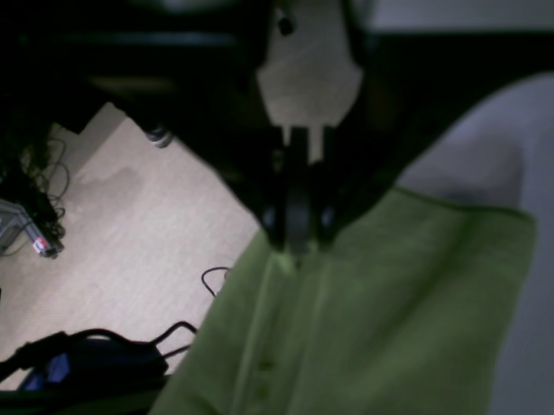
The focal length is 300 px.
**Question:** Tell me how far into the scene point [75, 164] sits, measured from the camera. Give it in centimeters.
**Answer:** Estimated at 159.6 centimeters.

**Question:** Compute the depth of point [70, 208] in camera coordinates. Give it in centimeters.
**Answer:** I'd estimate 145.9 centimeters.

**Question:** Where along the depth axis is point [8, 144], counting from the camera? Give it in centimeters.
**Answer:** 164.4 centimeters.

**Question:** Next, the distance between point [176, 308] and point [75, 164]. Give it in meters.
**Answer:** roughly 1.022 meters

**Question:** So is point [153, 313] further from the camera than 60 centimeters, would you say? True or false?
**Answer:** True

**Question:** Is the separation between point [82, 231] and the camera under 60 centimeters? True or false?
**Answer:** False

